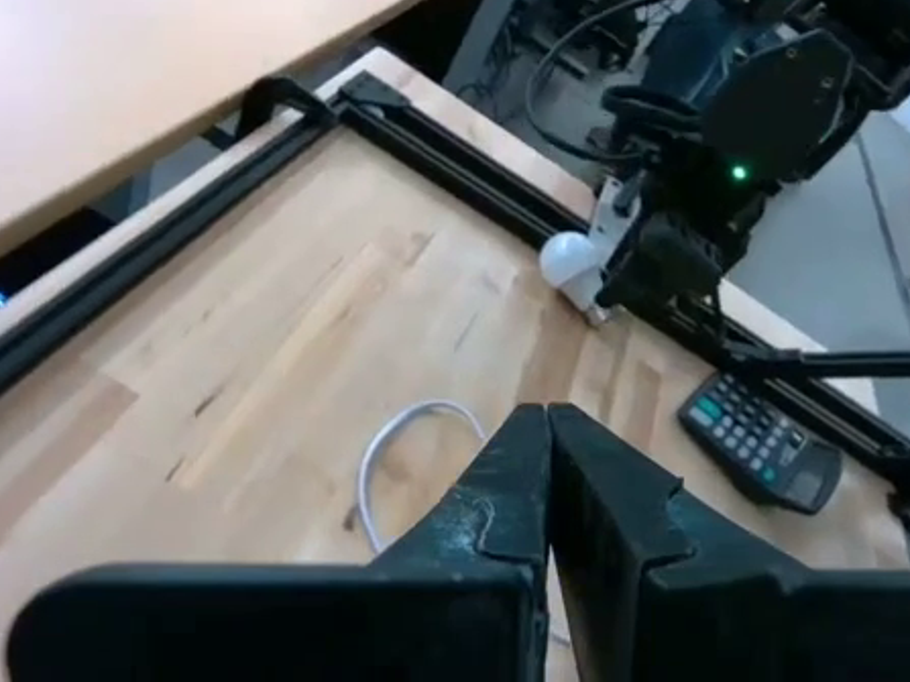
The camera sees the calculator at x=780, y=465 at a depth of 62 cm.
